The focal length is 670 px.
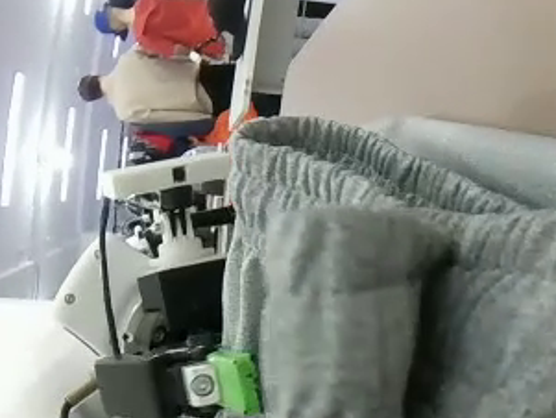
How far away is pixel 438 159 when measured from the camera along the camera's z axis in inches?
9.87

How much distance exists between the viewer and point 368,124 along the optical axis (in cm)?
37.5

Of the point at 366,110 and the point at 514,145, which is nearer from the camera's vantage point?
the point at 514,145

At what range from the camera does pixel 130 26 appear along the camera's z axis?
12.762ft

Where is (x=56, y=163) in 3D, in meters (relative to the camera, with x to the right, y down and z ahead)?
(-2.340, -0.527, 6.844)

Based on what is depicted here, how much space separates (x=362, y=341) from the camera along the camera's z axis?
92mm

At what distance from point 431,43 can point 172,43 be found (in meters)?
3.773

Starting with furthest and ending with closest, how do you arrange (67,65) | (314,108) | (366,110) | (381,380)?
(67,65)
(314,108)
(366,110)
(381,380)

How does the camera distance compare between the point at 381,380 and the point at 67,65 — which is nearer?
the point at 381,380

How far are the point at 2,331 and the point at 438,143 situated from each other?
429.0 cm

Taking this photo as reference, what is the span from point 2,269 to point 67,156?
2.072 m

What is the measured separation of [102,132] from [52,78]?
1.710 meters

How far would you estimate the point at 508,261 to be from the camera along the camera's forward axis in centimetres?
9.7

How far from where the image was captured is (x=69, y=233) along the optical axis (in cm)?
751.3

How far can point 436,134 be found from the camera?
25.0 cm

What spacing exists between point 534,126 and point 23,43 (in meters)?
5.646

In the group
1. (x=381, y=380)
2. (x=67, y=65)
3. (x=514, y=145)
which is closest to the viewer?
(x=381, y=380)

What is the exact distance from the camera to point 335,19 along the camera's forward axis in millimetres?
520

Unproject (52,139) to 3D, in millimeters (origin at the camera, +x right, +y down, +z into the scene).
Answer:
(-2287, -749, 6560)

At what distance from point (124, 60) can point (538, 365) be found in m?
4.325

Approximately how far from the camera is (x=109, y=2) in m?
3.939

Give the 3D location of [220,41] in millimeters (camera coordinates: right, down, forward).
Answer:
(-357, -1002, 3939)
